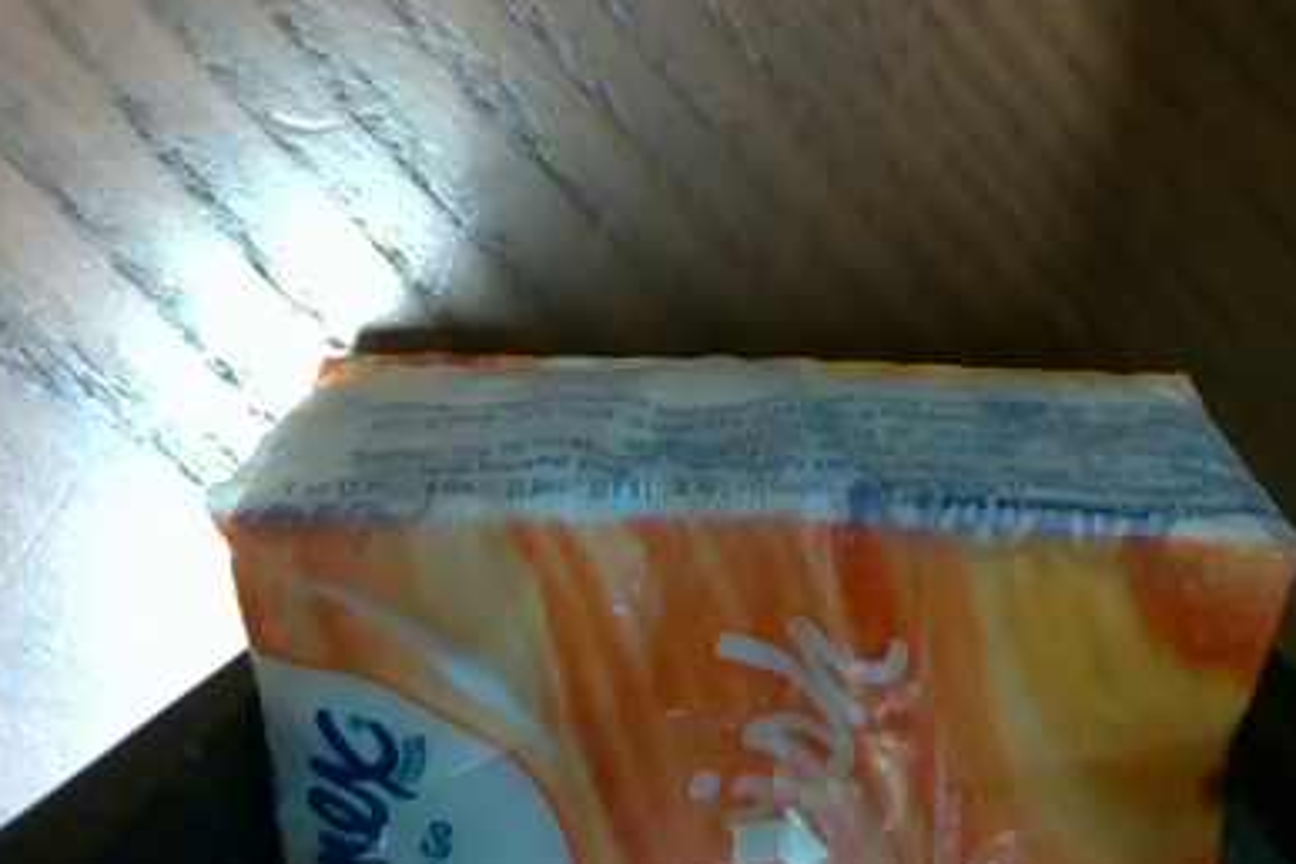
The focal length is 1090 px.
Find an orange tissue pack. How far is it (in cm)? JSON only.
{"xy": [755, 594], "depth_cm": 6.8}
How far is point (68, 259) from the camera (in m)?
0.094
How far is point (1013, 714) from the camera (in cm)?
7.0
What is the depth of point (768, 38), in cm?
8.8
